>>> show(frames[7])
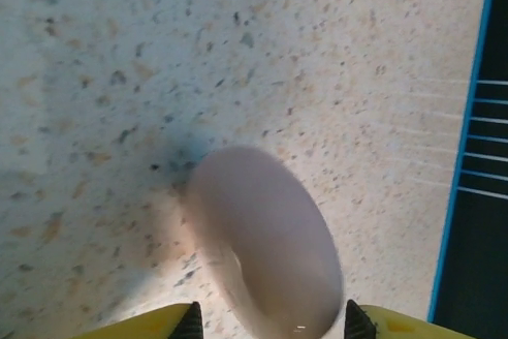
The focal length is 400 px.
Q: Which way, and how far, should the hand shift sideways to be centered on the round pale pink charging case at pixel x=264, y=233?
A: 2 mm to the left
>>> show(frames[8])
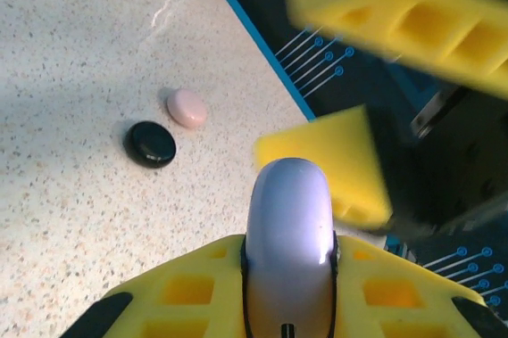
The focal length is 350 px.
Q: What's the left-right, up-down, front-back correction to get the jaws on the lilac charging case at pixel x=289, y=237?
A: 0 mm to the left, 20 mm up and 13 mm back
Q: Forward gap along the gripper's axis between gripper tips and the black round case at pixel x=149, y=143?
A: 209 mm
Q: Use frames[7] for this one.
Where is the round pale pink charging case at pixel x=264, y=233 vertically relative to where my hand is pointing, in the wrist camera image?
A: 19 mm up
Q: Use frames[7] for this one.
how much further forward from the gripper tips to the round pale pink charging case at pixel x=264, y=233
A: 10 mm
